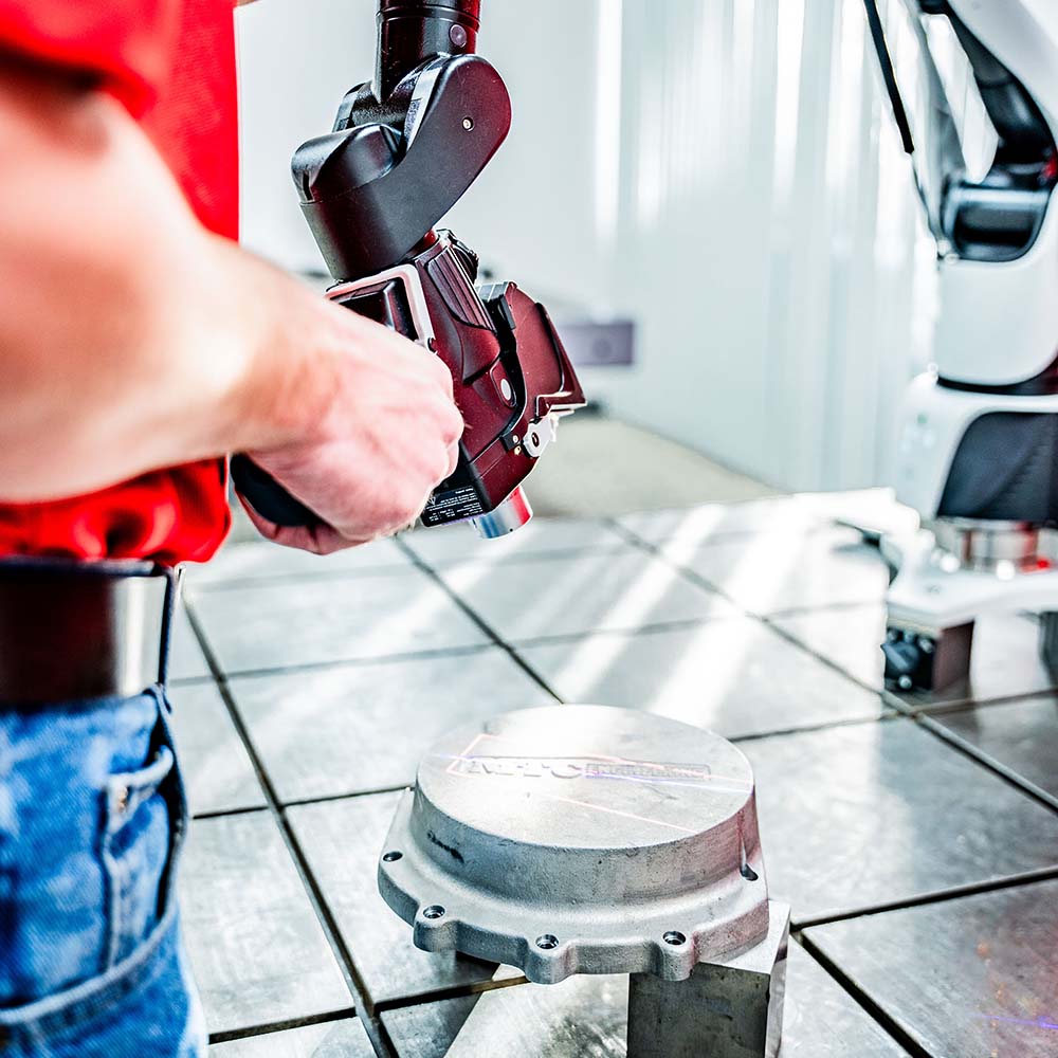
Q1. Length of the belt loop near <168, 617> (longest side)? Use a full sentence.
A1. The true length of the belt loop near <168, 617>, not its pixel size, is 5.5 centimeters.

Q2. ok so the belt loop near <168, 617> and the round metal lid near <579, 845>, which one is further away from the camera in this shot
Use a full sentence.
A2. Checking the belt loop near <168, 617> against the round metal lid near <579, 845>, the farther from the camera turns out to be the round metal lid.

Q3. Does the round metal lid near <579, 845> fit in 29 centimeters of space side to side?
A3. yep

